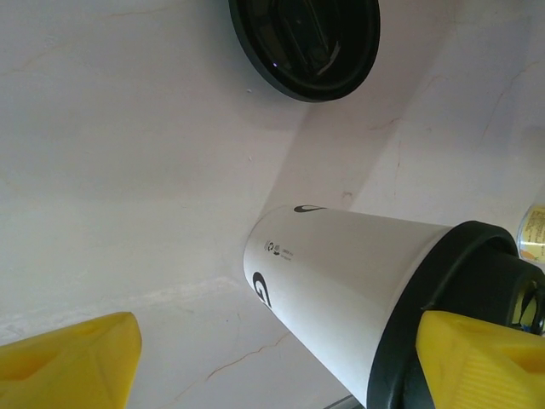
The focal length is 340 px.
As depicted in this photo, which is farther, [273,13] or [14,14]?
[273,13]

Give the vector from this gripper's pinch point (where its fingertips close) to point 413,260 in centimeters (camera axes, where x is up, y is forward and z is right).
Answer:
(1.6, 1.8, 4.6)

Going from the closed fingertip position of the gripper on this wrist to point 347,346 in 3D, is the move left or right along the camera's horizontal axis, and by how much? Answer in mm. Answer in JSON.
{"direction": "right", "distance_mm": 24}

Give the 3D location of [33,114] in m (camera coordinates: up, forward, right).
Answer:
(0.035, 0.129, -0.093)

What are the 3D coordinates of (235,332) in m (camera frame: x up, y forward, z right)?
(-0.078, 0.202, -0.023)

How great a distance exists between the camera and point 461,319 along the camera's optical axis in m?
0.083

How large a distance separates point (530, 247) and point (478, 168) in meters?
0.163

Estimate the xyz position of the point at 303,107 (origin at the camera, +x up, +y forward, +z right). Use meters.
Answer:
(0.057, 0.200, 0.018)

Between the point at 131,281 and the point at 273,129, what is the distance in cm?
10.9

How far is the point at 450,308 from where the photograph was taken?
0.098 metres

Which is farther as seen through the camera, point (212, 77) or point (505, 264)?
point (212, 77)

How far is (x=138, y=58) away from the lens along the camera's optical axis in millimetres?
146

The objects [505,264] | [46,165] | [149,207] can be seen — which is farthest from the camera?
[149,207]

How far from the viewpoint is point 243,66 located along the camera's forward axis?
174mm

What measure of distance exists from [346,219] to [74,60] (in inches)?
5.24

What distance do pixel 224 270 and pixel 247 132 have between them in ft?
0.256

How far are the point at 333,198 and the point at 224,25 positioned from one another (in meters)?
0.124

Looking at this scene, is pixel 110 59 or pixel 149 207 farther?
pixel 149 207

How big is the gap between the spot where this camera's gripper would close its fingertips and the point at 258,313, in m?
0.121

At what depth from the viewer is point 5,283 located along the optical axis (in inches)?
5.27

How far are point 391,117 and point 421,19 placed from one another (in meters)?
0.075

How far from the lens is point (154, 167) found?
158 mm

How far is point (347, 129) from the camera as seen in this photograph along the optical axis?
0.731 feet

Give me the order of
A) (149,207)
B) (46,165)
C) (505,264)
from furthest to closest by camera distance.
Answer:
(149,207)
(46,165)
(505,264)

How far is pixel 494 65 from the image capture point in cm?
31.4

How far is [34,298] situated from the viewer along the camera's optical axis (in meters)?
0.140

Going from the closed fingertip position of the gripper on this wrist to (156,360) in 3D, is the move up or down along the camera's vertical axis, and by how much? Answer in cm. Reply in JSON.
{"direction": "down", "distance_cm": 4.8}
